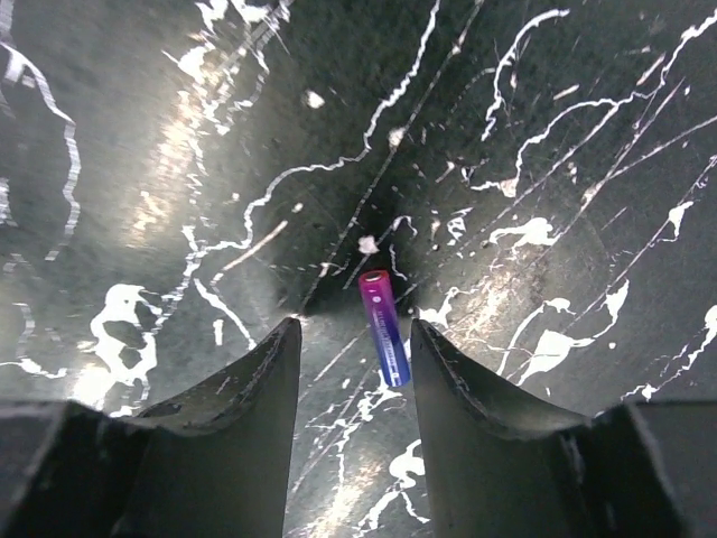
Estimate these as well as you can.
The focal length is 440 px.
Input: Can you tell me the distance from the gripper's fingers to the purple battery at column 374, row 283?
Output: 1.8 centimeters.
